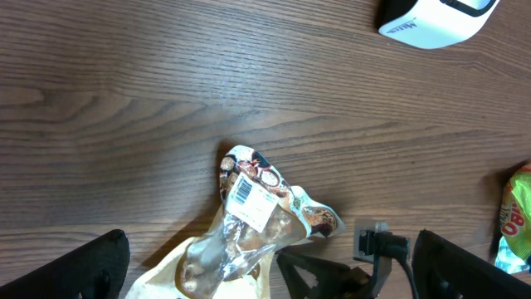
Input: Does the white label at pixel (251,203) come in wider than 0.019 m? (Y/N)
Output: Y
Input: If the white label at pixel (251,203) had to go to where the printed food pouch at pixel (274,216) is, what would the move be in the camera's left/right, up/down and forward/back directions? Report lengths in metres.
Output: 0.022 m right / 0.015 m down / 0.009 m forward
